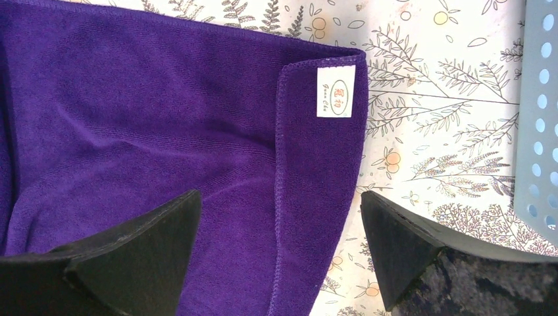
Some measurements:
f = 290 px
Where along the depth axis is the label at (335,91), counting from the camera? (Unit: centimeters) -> 18.6 cm.
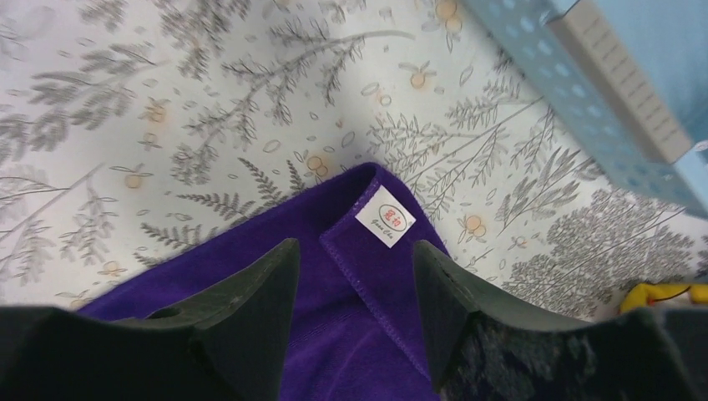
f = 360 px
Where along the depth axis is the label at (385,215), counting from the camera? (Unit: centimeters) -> 22.1 cm.
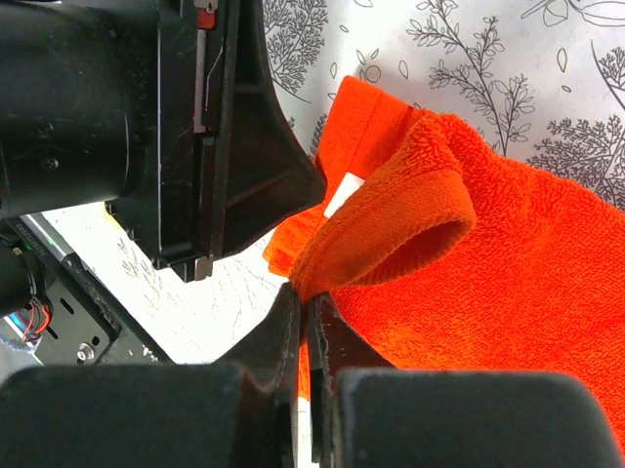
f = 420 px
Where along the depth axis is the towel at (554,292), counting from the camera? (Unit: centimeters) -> 17.8 cm.
